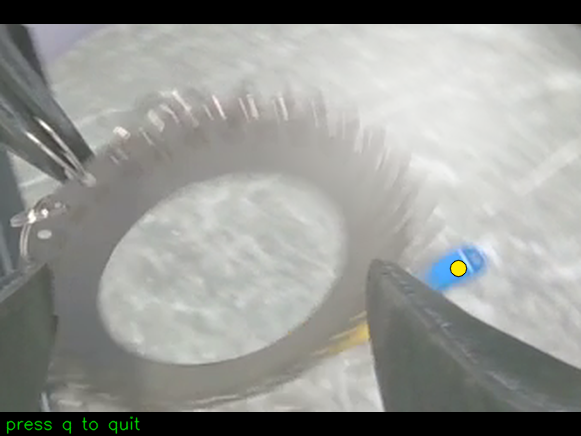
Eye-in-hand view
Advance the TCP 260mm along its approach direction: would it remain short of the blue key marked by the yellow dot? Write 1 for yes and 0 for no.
0
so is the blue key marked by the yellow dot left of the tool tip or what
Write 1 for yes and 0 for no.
0
